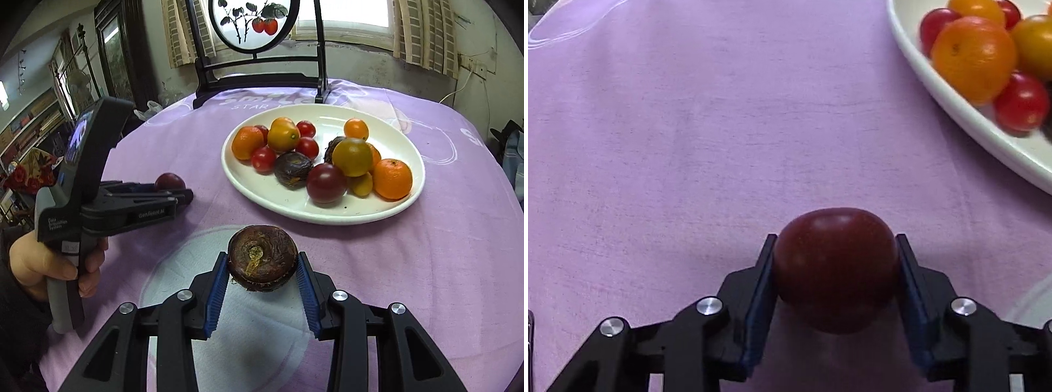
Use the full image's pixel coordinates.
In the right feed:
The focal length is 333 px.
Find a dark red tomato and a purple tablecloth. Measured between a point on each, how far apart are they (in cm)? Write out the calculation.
Dark red tomato: pixel (837, 267), depth: about 9.1 cm
Purple tablecloth: pixel (705, 105), depth: about 17.2 cm
Gap across the image: about 9.5 cm
Depth gap = 17.2 - 9.1 = 8.1 cm
Distance = sqrt(gap across the image^2 + depth gap^2) = sqrt(9.5^2 + 8.1^2) = 12.5 cm
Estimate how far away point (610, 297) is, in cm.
11.1
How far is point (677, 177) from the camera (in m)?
0.146
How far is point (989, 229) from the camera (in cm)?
13.2
